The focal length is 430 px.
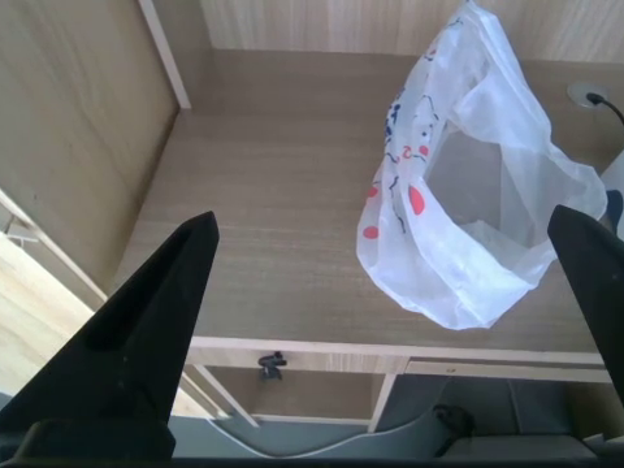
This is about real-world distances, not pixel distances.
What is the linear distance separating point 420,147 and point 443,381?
2.746 feet

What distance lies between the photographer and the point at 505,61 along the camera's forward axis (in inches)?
19.62

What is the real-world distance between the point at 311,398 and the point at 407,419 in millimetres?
250

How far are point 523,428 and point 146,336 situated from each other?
1129 mm

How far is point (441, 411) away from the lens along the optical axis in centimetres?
101.5

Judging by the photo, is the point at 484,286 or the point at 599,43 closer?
the point at 484,286

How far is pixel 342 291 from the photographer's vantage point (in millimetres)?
440

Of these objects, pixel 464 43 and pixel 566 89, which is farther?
pixel 566 89

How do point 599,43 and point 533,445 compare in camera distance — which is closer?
point 599,43

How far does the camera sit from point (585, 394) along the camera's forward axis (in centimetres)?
94.0

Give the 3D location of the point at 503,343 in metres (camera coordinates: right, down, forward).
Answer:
(0.183, 0.105, 0.402)

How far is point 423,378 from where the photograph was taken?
41.85 inches

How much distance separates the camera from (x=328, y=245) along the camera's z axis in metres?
0.47

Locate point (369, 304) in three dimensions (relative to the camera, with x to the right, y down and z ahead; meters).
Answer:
(0.058, 0.071, 0.431)

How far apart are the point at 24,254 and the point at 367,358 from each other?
34.6cm

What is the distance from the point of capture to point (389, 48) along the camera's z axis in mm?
660

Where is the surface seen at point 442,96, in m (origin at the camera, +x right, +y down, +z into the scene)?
(0.131, -0.137, 0.430)

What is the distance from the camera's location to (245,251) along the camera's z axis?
0.47 meters

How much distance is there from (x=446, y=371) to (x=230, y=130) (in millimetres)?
409

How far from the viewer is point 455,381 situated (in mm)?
1058

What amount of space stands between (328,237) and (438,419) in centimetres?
74.1

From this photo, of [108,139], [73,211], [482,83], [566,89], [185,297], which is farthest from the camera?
[566,89]

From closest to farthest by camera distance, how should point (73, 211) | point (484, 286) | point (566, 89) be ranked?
1. point (484, 286)
2. point (73, 211)
3. point (566, 89)
